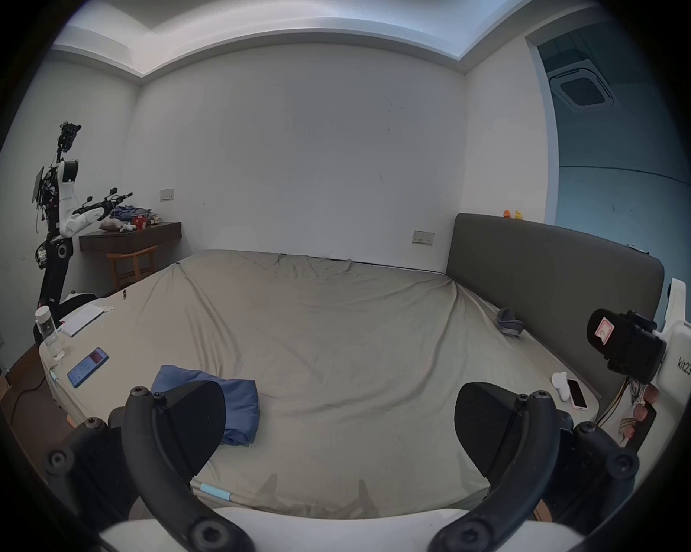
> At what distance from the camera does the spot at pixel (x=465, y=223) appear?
1.33 meters
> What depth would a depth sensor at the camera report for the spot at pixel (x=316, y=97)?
1.19 meters
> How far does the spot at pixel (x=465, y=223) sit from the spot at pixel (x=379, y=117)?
0.99 meters
